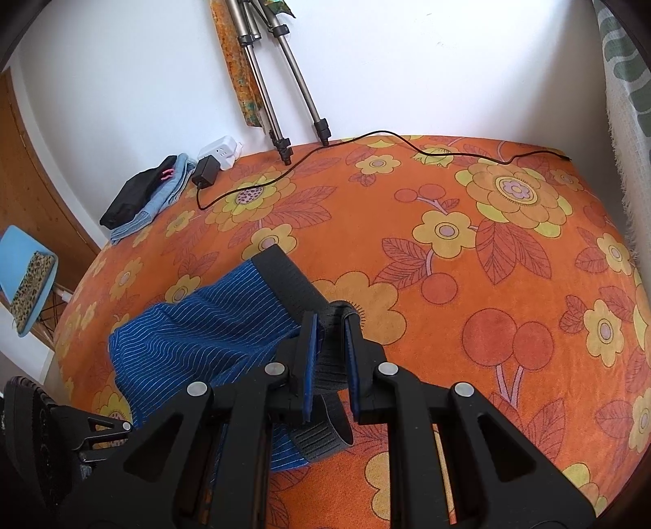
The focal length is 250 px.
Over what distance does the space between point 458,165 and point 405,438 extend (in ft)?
1.189

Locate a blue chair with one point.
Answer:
(25,269)

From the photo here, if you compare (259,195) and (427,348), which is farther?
(259,195)

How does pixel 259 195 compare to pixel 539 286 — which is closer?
pixel 539 286

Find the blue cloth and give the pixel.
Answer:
(204, 338)

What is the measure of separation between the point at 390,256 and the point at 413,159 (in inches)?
7.85

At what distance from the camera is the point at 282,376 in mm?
74

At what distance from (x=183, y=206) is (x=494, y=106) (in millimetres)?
640

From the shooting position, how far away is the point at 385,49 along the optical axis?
0.301 meters

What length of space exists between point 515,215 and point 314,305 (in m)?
0.243

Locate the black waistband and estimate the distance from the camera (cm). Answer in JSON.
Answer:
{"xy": [326, 366], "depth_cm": 11.0}

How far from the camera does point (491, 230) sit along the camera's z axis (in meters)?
0.220

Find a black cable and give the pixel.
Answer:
[359, 137]

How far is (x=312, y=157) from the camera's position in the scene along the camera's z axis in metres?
0.432

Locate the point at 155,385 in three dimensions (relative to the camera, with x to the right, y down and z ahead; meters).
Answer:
(-0.162, 0.122, 0.173)

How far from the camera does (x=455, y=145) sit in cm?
35.6

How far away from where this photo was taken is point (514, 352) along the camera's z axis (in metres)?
0.139

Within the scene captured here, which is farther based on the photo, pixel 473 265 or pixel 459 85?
pixel 459 85

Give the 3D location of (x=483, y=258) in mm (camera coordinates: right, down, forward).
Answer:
(147, 1, 203)

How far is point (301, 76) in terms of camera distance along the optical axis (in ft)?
1.169

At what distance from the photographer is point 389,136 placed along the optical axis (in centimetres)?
41.9
